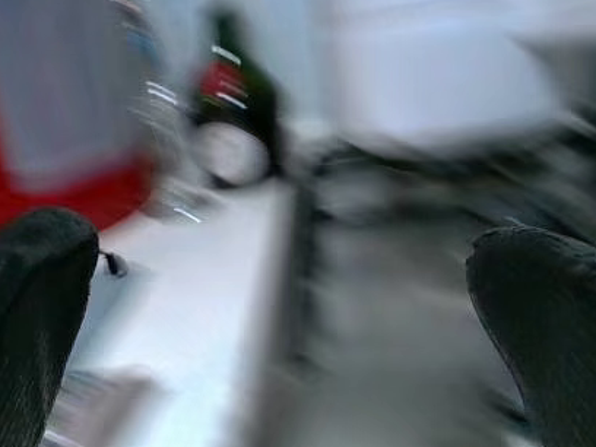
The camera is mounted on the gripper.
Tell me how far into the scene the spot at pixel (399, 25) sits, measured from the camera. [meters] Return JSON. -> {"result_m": 0.406}
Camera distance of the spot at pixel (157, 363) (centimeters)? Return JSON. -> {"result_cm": 29.0}
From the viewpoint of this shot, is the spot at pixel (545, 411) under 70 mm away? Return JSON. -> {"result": false}
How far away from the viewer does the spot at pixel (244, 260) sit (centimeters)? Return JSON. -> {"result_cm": 40.3}
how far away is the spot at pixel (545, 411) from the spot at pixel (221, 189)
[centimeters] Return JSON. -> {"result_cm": 47.8}
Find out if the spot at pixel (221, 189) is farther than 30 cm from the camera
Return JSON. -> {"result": true}
